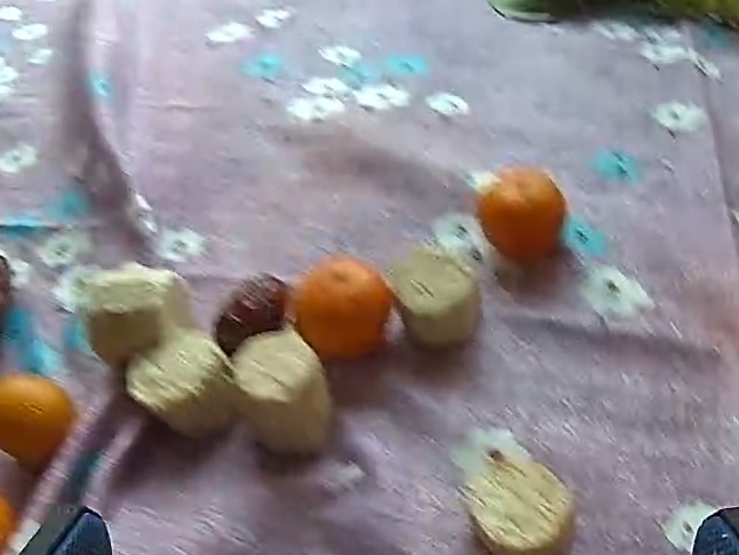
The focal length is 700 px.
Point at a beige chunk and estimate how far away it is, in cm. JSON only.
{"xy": [283, 387], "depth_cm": 20.2}
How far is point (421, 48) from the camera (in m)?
0.38
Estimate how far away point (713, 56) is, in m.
0.36
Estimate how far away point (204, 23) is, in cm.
41.7
